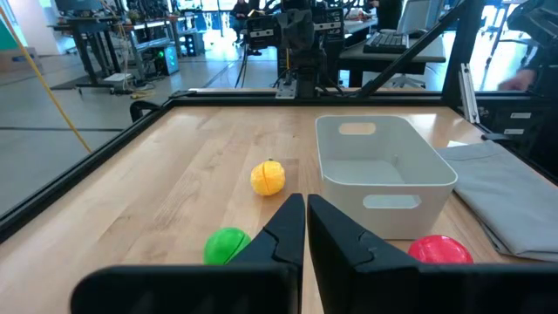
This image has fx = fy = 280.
Which direction, left or right, would the red ball at (434, 249) need to go to end up on the other side of the green ball at (229, 240) as seen by the camera?
Left.
Suppose the red ball at (434, 249) and the yellow fruit at (268, 173) trade spots. Would the red ball at (434, 249) then be the one farther left in the image?
Yes.
With one ping from a sonar on the camera, would it pick up the echo off the yellow fruit at (268, 173) before the one off the red ball at (434, 249)?
No.
